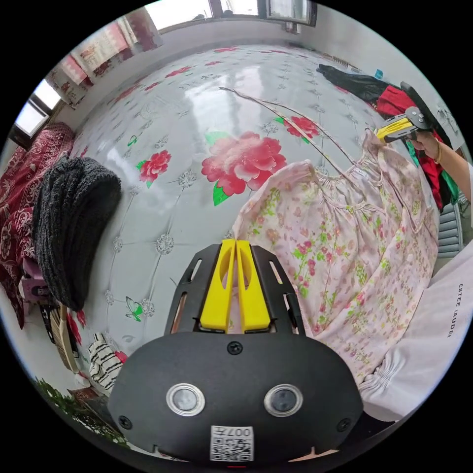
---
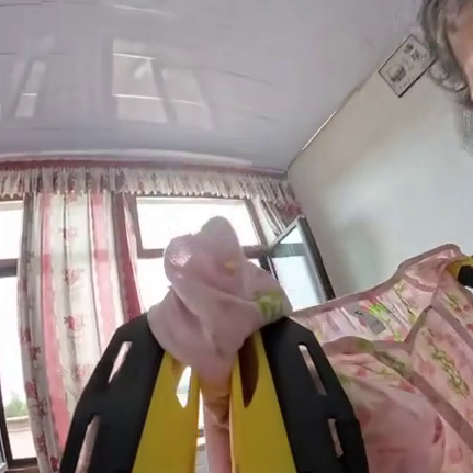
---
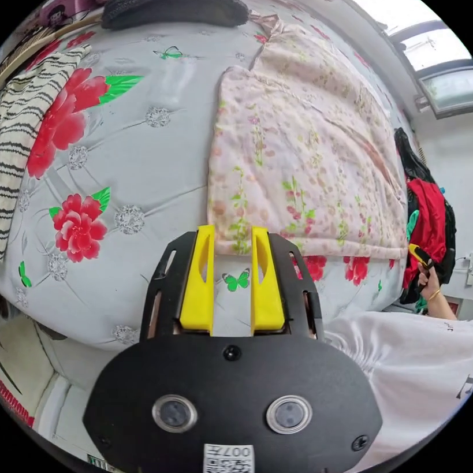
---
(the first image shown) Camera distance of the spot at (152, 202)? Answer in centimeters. 22.3
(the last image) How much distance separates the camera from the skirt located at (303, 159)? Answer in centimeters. 22.4
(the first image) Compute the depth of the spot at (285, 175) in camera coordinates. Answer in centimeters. 17.4
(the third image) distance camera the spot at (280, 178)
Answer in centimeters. 20.9
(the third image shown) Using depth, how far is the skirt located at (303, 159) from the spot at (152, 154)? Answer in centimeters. 21.4
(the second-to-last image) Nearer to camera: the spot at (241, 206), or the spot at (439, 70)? spot at (439, 70)
